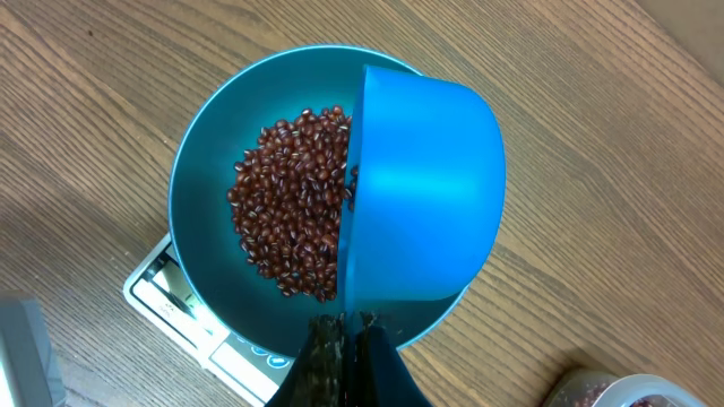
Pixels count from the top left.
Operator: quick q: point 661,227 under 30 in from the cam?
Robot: Yes.
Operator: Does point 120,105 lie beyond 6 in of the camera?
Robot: Yes.
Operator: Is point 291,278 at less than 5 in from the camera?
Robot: No.
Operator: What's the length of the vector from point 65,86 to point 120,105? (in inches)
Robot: Approx. 1.6 in.
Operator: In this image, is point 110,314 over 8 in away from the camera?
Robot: Yes.
